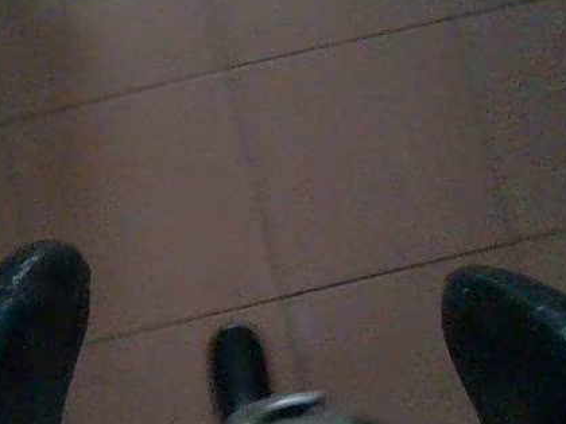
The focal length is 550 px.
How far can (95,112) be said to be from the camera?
69.7 cm

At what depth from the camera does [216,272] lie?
2.238ft

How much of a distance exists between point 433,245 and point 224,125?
30.1 centimetres

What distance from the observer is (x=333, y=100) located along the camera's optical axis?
0.708 metres

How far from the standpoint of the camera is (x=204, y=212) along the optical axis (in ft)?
2.261

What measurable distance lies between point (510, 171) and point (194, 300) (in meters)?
0.425

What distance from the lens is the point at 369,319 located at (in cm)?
67.2

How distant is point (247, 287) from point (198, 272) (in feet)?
0.210

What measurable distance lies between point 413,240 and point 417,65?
0.733ft

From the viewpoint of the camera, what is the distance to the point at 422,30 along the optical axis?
727 mm

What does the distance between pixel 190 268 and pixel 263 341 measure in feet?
0.422

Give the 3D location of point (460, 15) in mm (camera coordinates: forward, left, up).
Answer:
(735, -225, 251)

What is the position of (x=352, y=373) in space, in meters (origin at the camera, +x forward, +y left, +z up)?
(0.661, -0.083, -0.195)

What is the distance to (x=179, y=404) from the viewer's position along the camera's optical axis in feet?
2.156

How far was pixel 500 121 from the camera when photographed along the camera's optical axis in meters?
0.719

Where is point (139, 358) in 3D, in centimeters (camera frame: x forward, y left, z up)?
(66.4, 18.0, -18.4)

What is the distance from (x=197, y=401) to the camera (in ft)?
2.163

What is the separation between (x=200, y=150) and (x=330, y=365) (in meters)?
0.315
